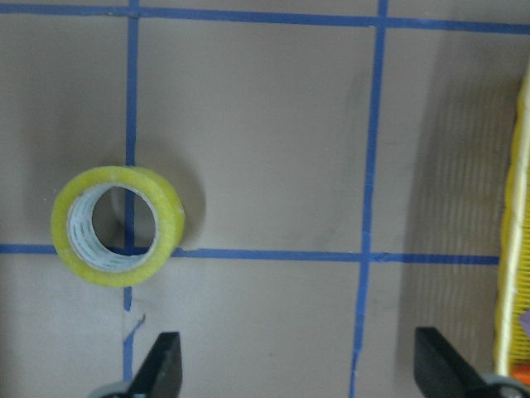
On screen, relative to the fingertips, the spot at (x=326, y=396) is lower.
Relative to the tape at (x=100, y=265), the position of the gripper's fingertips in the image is lower.
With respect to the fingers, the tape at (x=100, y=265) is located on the left.
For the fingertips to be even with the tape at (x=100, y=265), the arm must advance 185 mm.
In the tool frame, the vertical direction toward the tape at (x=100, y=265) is down.
